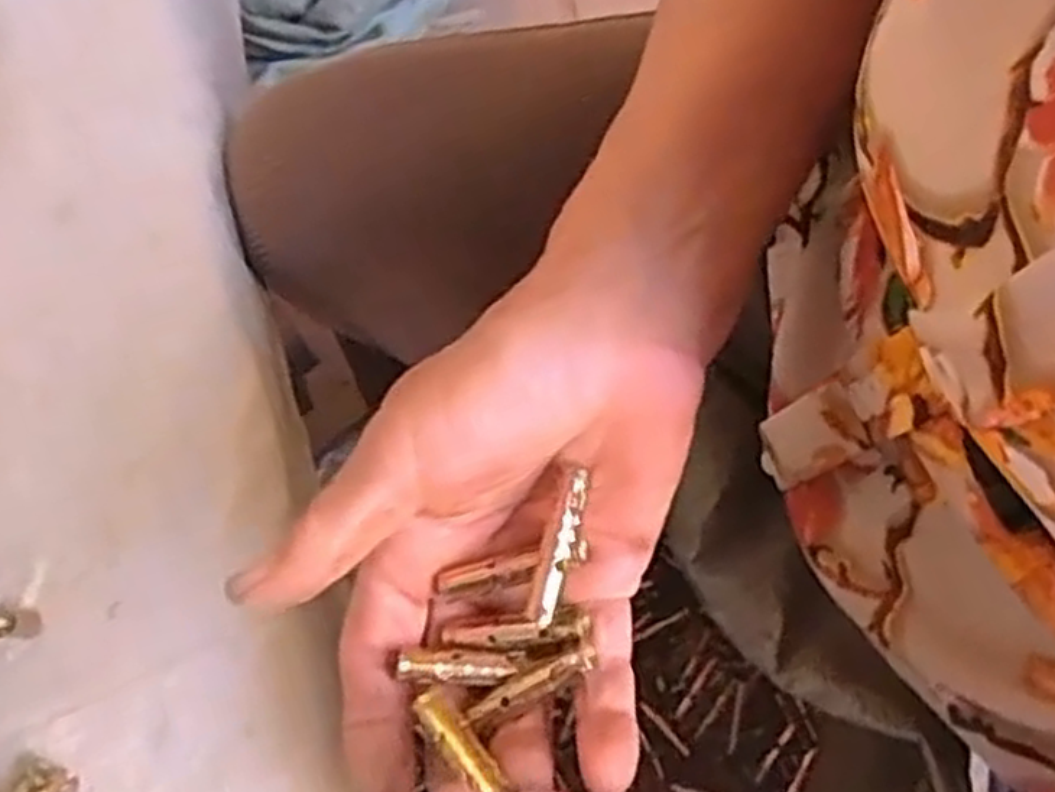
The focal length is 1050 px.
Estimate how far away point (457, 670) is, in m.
0.287
